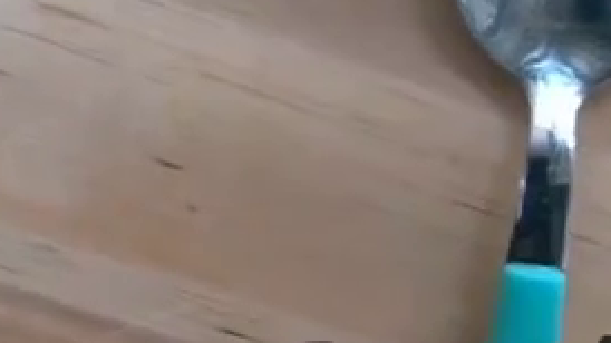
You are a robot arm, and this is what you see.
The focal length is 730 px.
distance camera to the spot at x=348, y=165 (inches): 5.0
the spot at x=525, y=306 camera depth (inches): 4.7
sensor-to-spot at x=578, y=234 distance (inches): 4.8
range to the spot at x=36, y=185 (inches): 5.4
the spot at x=362, y=18 z distance from camera (inches): 4.8
